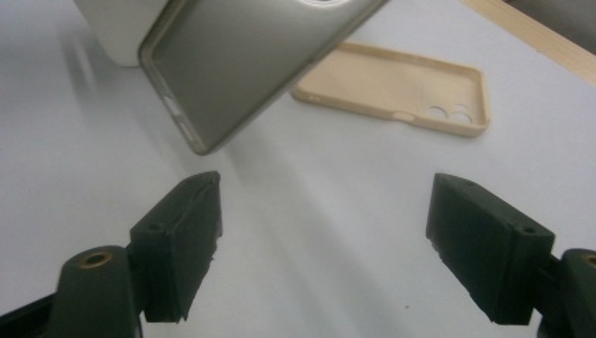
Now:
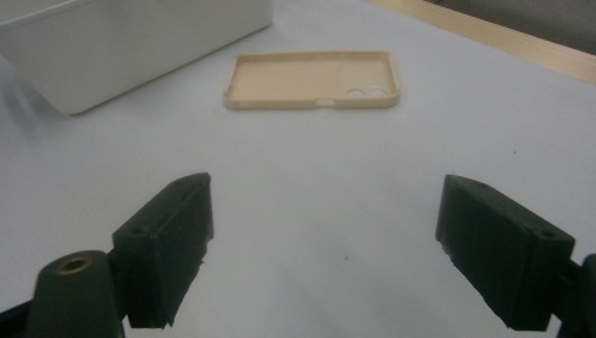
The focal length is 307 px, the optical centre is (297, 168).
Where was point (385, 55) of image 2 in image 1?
[477, 74]
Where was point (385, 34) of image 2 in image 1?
[478, 46]
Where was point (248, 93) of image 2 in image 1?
[318, 85]
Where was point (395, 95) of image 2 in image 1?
[484, 126]
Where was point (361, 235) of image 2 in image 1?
[425, 283]
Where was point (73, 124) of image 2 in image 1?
[127, 79]
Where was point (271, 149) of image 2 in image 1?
[338, 158]
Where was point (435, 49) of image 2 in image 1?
[532, 78]
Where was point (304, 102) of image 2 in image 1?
[380, 110]
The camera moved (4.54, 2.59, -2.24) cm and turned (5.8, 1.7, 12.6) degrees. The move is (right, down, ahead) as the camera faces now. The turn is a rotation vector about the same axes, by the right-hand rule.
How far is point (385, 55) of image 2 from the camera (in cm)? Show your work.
Match in image 1: (477, 74)
Lens distortion: small
Without the rotation = (477, 74) rotated by (-5.8, -1.7, -12.6) degrees = (440, 74)
Parallax in x = 440 - 385 = 55 px
Pixels from centre = 440 - 297 = 143 px
Depth = (focal length * move right - pixels from centre * move ahead) / parallax = (307 * 4.54 - 143 * (-2.24)) / 55 = (1393.78 - (-320.32)) / 55 = 1714.1 / 55 = 31.2 cm
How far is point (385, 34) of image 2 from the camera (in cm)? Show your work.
Match in image 1: (478, 46)
Lens distortion: small
Without the rotation = (478, 46) rotated by (-5.8, -1.7, -12.6) degrees = (433, 49)
Parallax in x = 433 - 385 = 48 px
Pixels from centre = 433 - 297 = 136 px
Depth = (focal length * move right - pixels from centre * move ahead) / parallax = (307 * 4.54 - 136 * (-2.24)) / 48 = (1393.78 - (-304.64)) / 48 = 1698.42 / 48 = 35.4 cm
